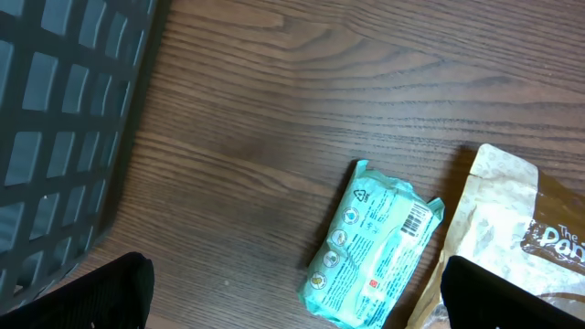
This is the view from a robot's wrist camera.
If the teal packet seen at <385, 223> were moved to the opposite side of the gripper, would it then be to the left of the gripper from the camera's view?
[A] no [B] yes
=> B
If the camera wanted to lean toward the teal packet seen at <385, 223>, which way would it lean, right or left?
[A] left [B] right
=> B
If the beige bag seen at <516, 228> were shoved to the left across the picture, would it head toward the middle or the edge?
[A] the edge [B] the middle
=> B
